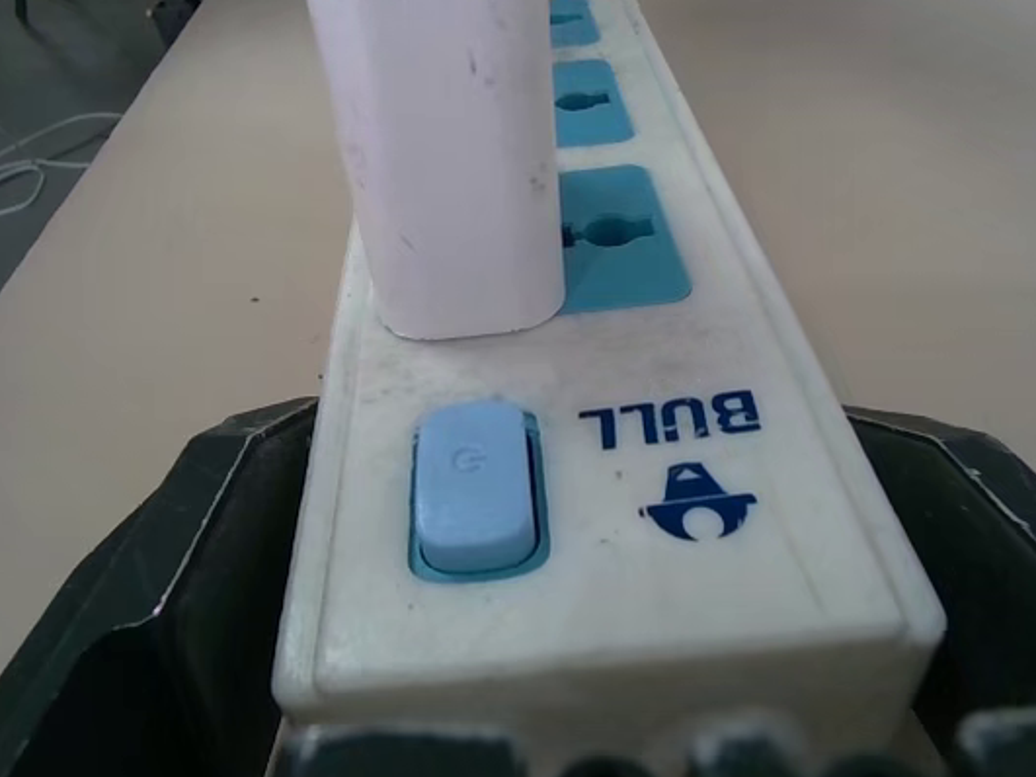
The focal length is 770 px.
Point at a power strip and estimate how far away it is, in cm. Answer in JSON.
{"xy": [726, 569], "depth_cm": 6.5}
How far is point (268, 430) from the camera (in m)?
0.08
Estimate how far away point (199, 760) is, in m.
0.06
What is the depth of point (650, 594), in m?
0.06
